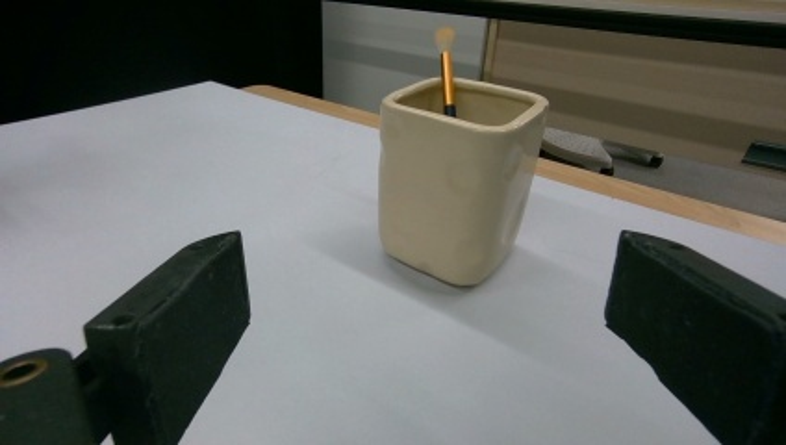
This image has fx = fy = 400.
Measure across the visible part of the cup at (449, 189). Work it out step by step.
Actual span ≈ 12.9 cm
Edges: (434, 277), (468, 80)
Apparent span = √((468 − 434)² + (277 − 80)²) = 200 px
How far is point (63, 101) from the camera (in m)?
1.09
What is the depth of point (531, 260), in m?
0.28
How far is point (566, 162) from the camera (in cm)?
182.0
